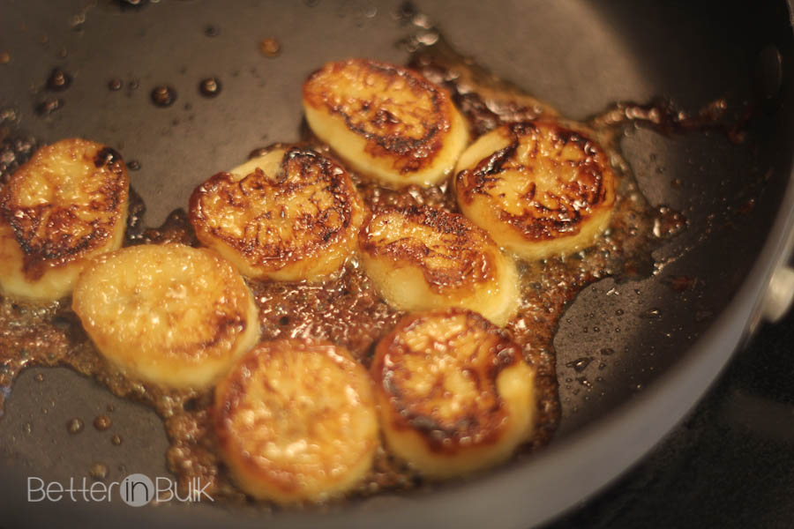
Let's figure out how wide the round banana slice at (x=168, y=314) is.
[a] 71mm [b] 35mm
b

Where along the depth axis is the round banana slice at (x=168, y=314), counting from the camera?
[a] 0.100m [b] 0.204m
b

